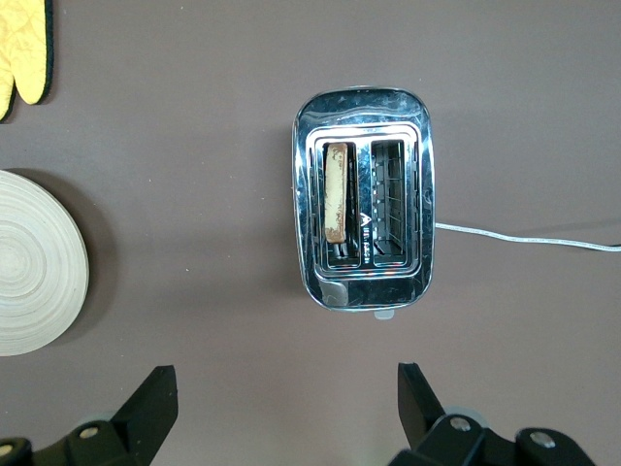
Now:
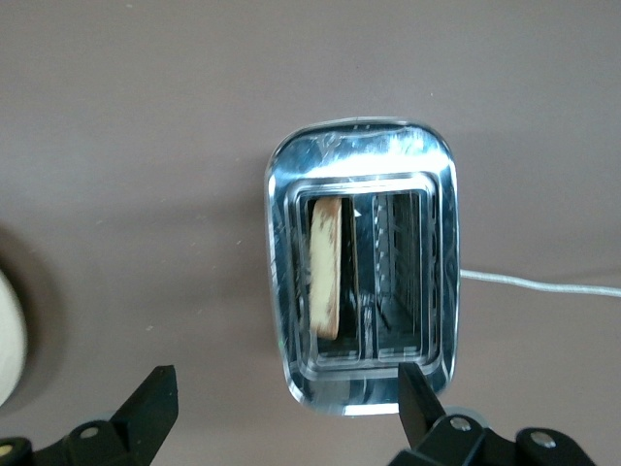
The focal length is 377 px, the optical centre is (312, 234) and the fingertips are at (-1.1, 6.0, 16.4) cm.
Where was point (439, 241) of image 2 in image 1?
[418, 177]
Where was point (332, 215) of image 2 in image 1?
[341, 151]
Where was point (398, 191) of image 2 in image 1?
[389, 141]
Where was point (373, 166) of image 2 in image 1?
[371, 120]
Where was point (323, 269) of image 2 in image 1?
[334, 186]
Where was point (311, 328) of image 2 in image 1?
[324, 237]
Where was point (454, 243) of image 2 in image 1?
[430, 179]
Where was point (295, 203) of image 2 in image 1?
[314, 147]
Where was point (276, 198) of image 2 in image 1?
[300, 142]
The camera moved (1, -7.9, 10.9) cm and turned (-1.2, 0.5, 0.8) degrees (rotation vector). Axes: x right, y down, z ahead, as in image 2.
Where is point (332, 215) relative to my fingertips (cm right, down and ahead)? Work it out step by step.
In image 1: (341, 151)
Lens distortion: small
Without the rotation = (341, 151) rotated by (1.2, -0.5, -0.8) degrees = (337, 142)
Shift in y = 142 - 215 = -73 px
Pixels from centre = 142 - 234 = -92 px
Depth = (focal length * move down - pixels from centre * move ahead) / shift = (377 * (-7.9) - (-92) * 10.9) / (-73) = (-2978.3 - (-1002.8)) / (-73) = -1975.5 / (-73) = 27.1 cm
Right of the camera = (x - centre x) * depth / focal length = (332 - 312) * 27.1 / 377 = 1.4 cm
Down from the camera = (y - centre y) * depth / focal length = (215 - 234) * 27.1 / 377 = -1.4 cm
Offset = (right, down, depth) - fingertips = (1.4, -1.4, 27.1) - (-1.1, 6.0, 16.4) = (2.5, -7.4, 10.7) cm
If I closed now, would that point be between the fingertips? no
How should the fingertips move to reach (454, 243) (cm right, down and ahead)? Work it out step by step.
In image 1: (430, 179)
Lens distortion: small
Without the rotation = (430, 179) rotated by (1.2, -0.5, -0.8) degrees = (426, 169)
Shift in y = 169 - 243 = -74 px
Pixels from centre = 169 - 234 = -65 px
Depth = (focal length * move down - pixels from centre * move ahead) / shift = (377 * (-7.9) - (-65) * 10.9) / (-74) = (-2978.3 - (-708.5)) / (-74) = -2269.8 / (-74) = 30.7 cm
Right of the camera = (x - centre x) * depth / focal length = (454 - 312) * 30.7 / 377 = 11.6 cm
Down from the camera = (y - centre y) * depth / focal length = (243 - 234) * 30.7 / 377 = 0.7 cm
Offset = (right, down, depth) - fingertips = (11.6, 0.7, 30.7) - (-1.1, 6.0, 16.4) = (12.7, -5.3, 14.3) cm
If I closed now, would that point be between the fingertips? no
